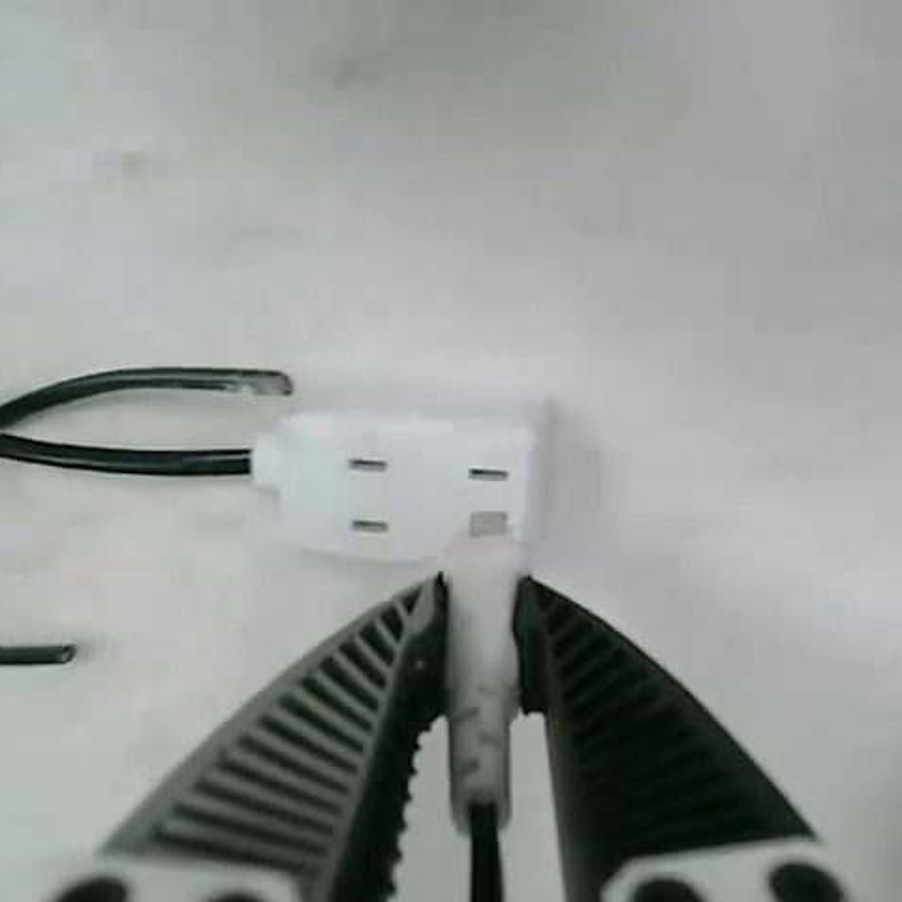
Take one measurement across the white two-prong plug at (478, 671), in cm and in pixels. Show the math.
True size ≈ 1.0 cm
Edges: (446, 671), (517, 671)
Size in the image = 517 − 446 = 71 px
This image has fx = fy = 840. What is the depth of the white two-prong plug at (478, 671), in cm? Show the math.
Depth = focal length × true size ÷ size in the image = 840 × 1.0 ÷ 71 = 11.8 cm
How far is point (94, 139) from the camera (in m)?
0.161
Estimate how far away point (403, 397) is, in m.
0.174
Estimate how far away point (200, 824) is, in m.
0.082
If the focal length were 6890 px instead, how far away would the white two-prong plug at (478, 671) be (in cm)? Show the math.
Depth = focal length × true size ÷ size in the image = 6890 × 1.0 ÷ 71 = 97.0 cm
